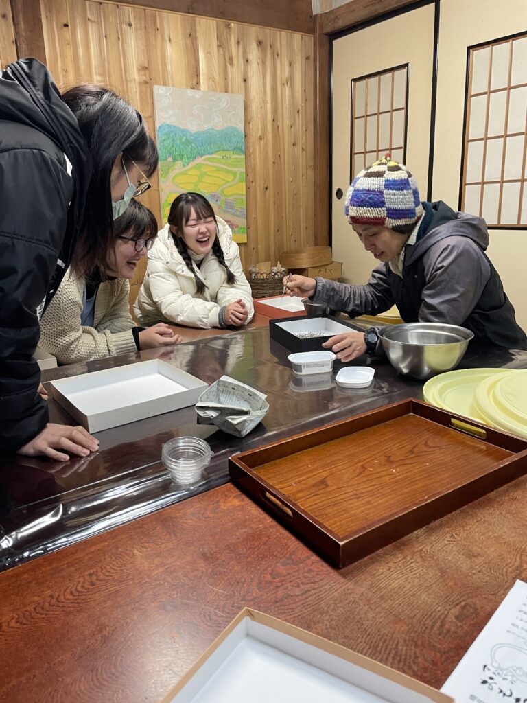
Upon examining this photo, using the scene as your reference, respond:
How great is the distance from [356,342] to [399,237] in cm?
47

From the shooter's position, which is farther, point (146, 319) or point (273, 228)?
point (273, 228)

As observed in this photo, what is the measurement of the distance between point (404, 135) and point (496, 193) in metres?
0.97

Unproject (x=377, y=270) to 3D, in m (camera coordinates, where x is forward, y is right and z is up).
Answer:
(2.11, 0.47, 0.33)

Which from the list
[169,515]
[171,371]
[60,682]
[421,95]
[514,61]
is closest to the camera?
[60,682]

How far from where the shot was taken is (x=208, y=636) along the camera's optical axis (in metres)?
0.57

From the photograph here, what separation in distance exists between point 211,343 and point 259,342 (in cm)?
17

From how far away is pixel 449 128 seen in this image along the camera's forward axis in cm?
374

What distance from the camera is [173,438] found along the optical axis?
1.04 m

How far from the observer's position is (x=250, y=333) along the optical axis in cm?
190

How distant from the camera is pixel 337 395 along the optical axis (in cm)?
126

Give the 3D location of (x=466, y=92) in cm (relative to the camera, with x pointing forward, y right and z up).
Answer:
(359, 142, 181)

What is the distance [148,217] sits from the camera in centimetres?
169

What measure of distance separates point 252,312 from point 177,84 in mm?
2460

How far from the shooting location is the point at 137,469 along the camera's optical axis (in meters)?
0.92

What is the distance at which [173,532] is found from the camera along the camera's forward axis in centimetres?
76

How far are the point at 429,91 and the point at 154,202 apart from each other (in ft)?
7.32

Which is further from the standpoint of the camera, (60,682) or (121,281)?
(121,281)

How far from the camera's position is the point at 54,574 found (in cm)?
69

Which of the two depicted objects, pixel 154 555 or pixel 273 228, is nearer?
pixel 154 555

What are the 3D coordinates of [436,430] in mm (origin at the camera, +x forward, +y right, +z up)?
(1051, 354, -162)

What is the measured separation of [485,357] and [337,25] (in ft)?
13.1

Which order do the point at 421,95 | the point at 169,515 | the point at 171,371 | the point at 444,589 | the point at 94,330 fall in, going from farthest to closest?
1. the point at 421,95
2. the point at 94,330
3. the point at 171,371
4. the point at 169,515
5. the point at 444,589
